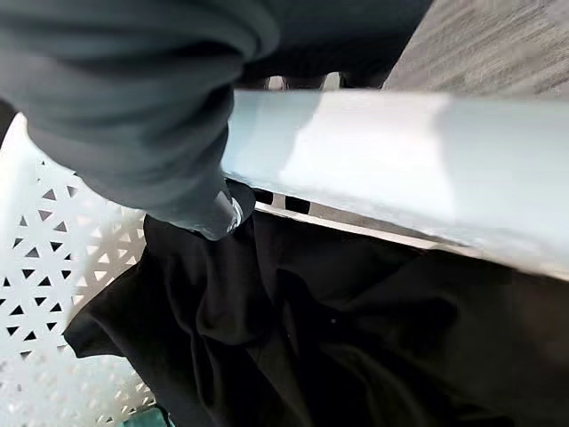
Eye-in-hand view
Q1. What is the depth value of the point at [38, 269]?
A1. 14.3cm

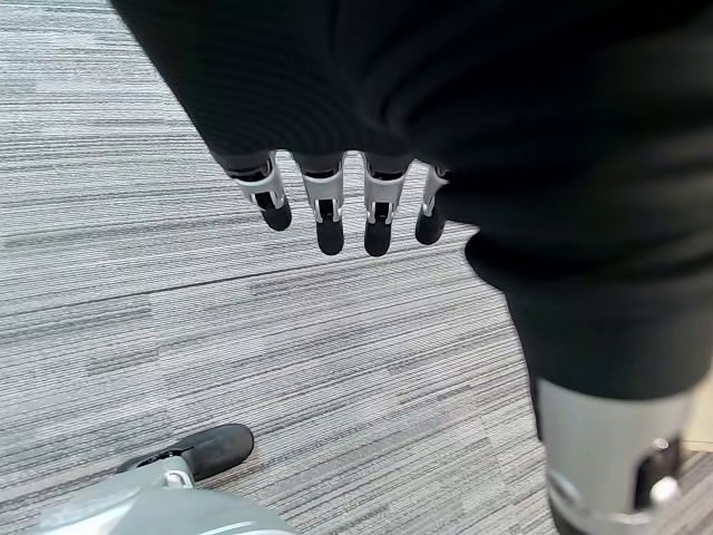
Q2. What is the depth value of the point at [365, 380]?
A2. 56.7cm

